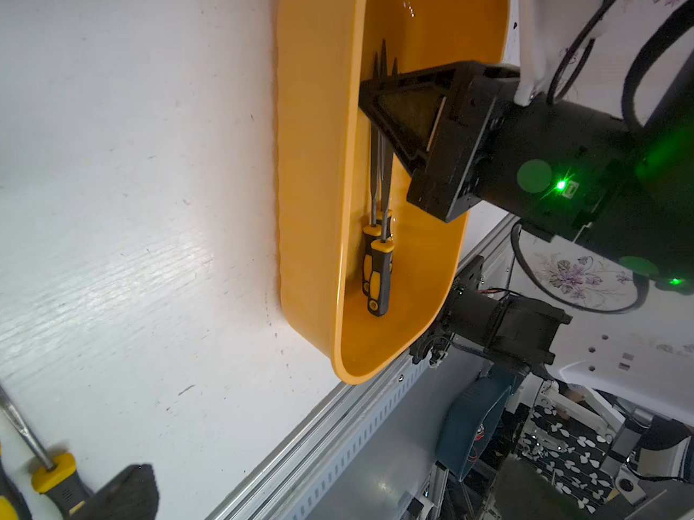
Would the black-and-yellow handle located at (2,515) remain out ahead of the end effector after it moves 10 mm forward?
yes
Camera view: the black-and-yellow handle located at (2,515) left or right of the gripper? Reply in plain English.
Going by the photo, left.
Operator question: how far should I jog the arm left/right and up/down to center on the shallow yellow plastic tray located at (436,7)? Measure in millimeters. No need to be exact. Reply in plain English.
Move the gripper 76 mm right and 133 mm up.
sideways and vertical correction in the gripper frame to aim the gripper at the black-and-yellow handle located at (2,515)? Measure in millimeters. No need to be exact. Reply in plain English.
Aligning the claw with the black-and-yellow handle located at (2,515) in the gripper's frame takes 138 mm left and 65 mm down.
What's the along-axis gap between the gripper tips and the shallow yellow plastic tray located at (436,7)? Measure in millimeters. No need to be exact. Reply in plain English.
242 mm or so.
